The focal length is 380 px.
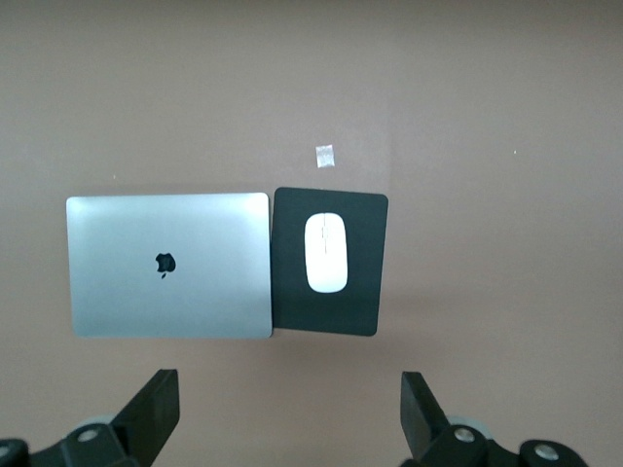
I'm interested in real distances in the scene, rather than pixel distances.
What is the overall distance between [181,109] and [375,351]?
0.450 metres

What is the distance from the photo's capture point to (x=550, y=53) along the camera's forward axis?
0.508 metres

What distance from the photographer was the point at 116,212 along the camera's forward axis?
0.546 meters

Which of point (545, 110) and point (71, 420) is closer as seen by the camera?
point (545, 110)

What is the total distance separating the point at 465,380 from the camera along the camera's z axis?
1.793 ft

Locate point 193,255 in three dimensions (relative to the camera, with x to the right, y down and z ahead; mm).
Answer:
(-175, 25, 543)

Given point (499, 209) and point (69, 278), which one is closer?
point (499, 209)

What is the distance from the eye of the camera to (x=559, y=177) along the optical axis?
51.9 cm

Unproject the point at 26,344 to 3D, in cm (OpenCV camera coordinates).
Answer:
(-44.8, 16.7, 58.2)

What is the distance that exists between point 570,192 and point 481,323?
0.221 metres

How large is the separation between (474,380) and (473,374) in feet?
0.034

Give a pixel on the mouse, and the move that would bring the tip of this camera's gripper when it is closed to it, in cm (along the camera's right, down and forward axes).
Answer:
(326, 251), offset (2.8, -4.3, 37.7)

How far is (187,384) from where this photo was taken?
570 millimetres

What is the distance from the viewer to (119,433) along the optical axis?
4.47 inches

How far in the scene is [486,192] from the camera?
1.726ft

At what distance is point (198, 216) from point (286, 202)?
0.128 metres

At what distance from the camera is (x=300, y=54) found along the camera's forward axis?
0.527 m
